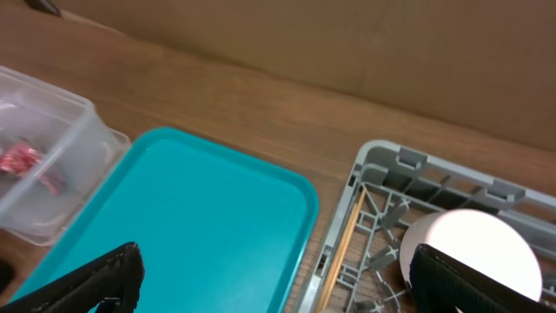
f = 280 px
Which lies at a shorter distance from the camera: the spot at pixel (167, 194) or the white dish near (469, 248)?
white dish near (469, 248)
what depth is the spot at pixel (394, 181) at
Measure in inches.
14.0
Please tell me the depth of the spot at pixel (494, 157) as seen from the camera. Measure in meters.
0.412
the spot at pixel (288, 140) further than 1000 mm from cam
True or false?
False
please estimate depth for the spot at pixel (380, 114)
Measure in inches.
18.2
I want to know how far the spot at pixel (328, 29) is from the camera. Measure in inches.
15.7
